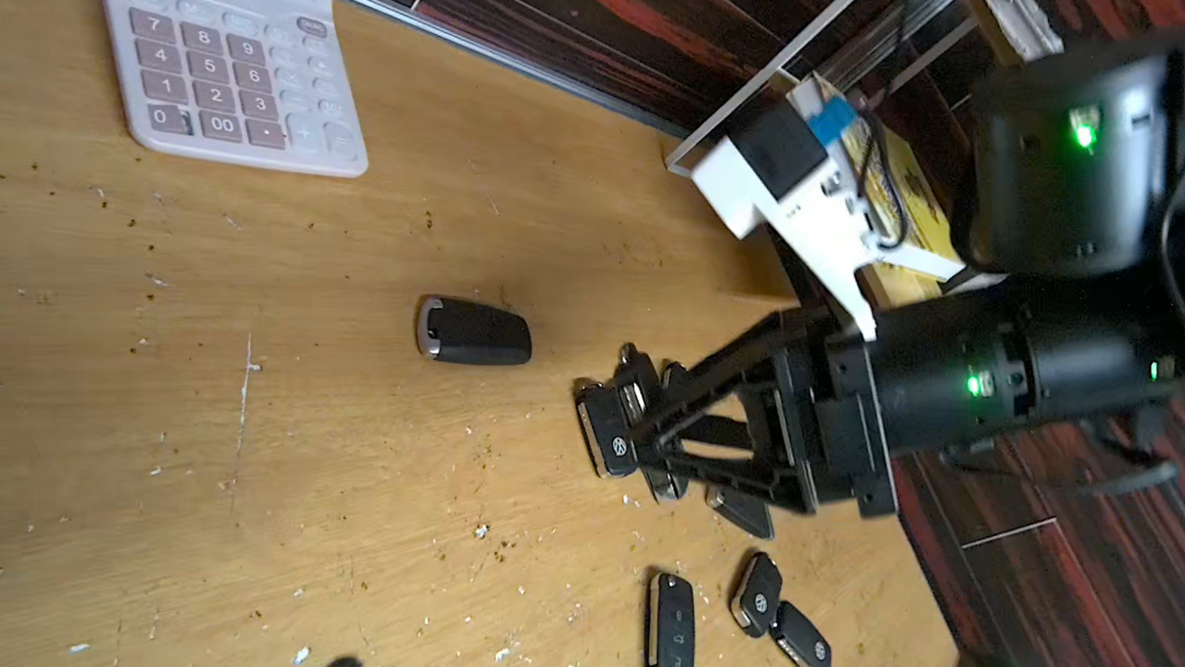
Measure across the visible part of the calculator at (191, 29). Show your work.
Actual size: about 13.1 cm
Endpoints: (112, 45), (331, 2)
Size in pixels = sqrt((331 - 112)^2 + (45 - 2)^2) = 223 px
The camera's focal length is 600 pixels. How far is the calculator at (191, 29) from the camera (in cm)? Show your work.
Depth = focal length * actual size / size in pixels = 600 * 13.1 / 223 = 35.2 cm
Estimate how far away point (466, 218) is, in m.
0.449
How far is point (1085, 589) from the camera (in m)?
0.647
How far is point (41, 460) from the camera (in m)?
0.233
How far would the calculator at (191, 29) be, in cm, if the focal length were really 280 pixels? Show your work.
Depth = focal length * actual size / size in pixels = 280 * 13.1 / 223 = 16.4 cm
